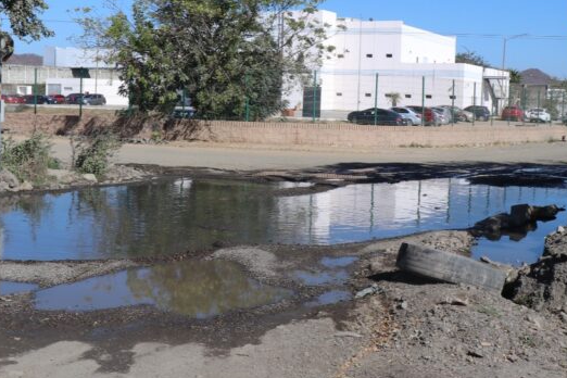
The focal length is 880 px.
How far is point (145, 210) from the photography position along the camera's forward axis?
16.3 m

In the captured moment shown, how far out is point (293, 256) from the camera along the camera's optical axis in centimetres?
1147

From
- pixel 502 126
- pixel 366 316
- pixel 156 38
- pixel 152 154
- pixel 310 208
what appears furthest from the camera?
pixel 502 126

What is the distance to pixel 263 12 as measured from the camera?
36926 mm

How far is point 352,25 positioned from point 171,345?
70.2 m

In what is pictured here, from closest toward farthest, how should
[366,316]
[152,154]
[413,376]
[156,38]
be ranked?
[413,376]
[366,316]
[152,154]
[156,38]

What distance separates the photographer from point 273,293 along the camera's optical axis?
9.58m

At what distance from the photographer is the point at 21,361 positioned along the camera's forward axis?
6.84 meters

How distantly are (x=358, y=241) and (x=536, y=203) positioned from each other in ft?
23.8

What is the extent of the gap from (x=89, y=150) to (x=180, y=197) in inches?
168

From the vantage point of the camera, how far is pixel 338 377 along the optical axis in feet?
21.8

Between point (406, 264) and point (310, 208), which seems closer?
point (406, 264)

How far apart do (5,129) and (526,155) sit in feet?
69.5

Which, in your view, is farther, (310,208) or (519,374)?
(310,208)

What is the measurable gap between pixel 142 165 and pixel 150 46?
12290 mm

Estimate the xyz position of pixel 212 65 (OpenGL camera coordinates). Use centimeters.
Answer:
(-296, 513, -3631)

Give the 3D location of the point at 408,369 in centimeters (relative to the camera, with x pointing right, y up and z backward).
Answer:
(94, -136, -676)

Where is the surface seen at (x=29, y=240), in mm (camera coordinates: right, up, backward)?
(-3712, -755, -12706)

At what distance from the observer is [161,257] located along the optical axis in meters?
11.3

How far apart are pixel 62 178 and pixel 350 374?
48.3ft

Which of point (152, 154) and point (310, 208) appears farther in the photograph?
point (152, 154)

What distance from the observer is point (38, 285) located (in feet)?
31.6

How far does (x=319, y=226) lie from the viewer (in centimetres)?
1485
